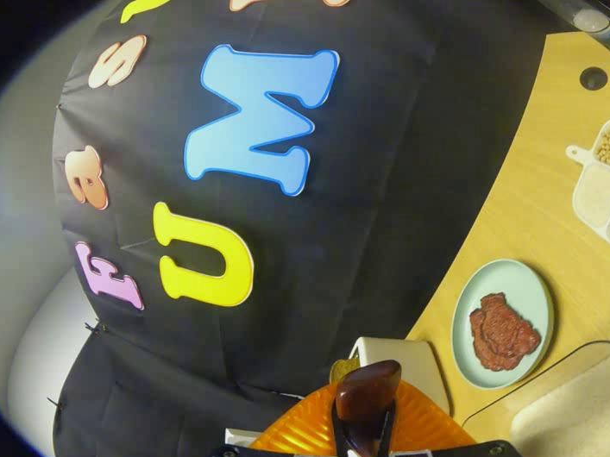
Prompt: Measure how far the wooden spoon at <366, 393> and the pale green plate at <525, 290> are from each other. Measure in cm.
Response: About 35.5 cm.

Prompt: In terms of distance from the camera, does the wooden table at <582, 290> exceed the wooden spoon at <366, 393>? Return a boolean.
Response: True

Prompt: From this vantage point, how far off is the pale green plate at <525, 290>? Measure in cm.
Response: About 29.0 cm.

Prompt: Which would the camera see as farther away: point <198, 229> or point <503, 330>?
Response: Point <198, 229>.

